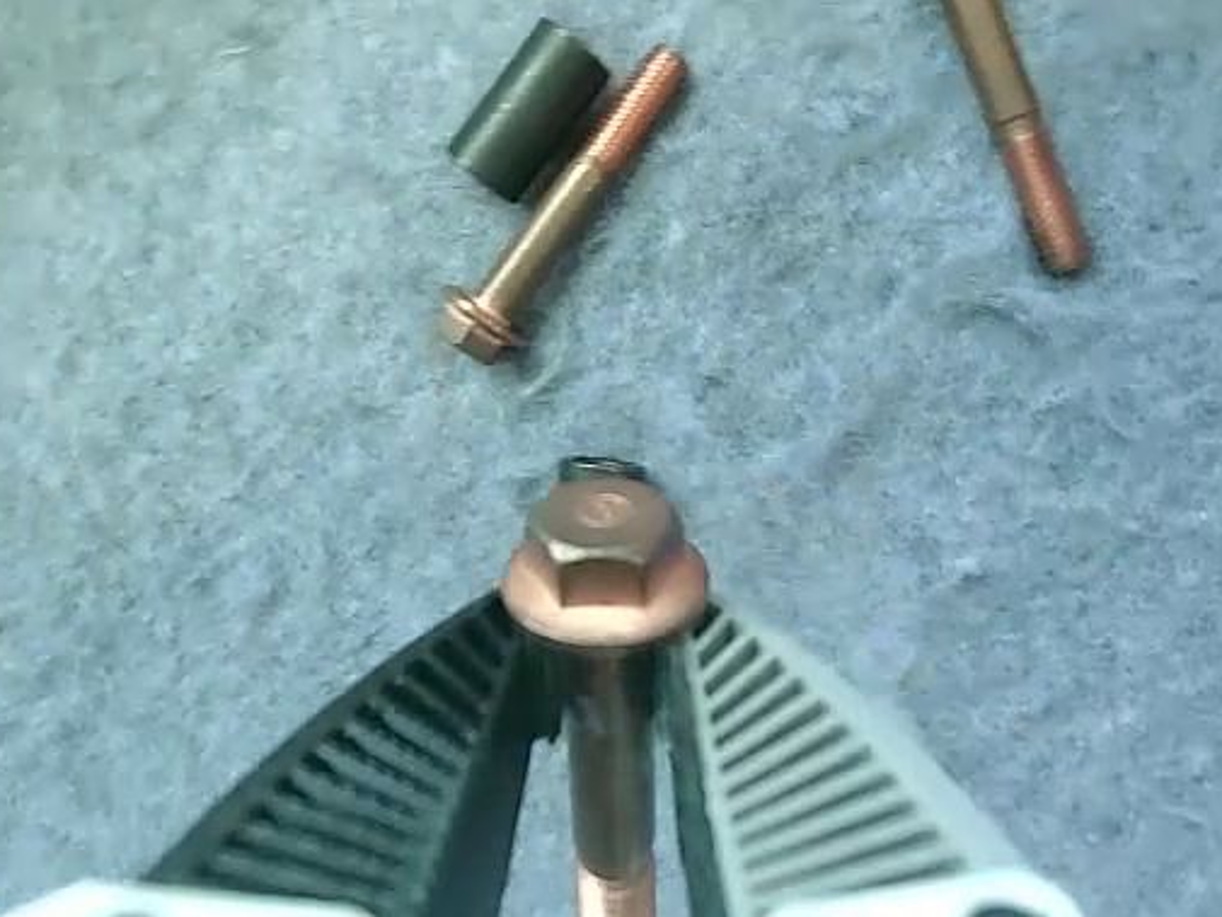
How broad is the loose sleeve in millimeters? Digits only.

18

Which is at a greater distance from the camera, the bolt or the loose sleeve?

loose sleeve

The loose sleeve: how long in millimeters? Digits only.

34

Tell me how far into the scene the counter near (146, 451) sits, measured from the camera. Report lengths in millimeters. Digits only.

254

